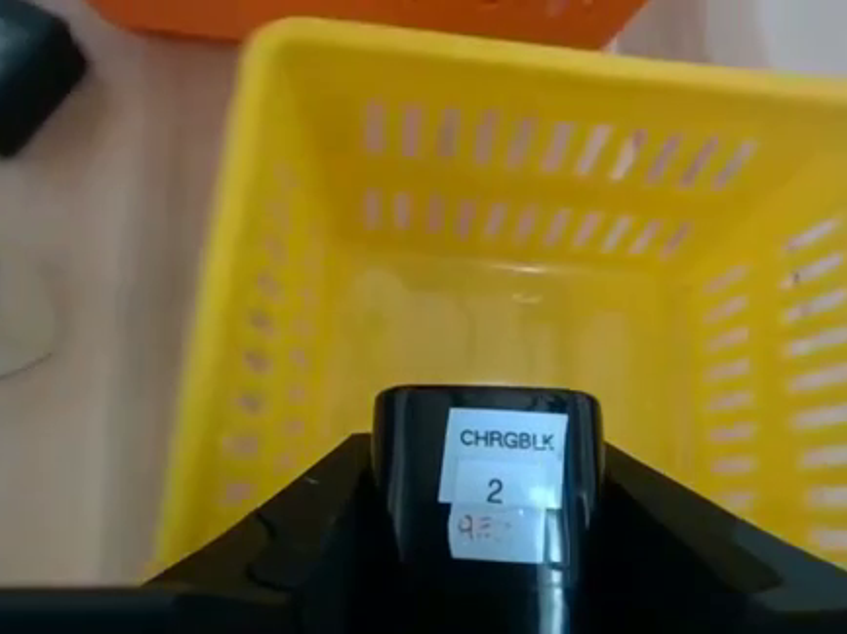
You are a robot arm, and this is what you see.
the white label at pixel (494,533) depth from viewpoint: 8 centimeters.
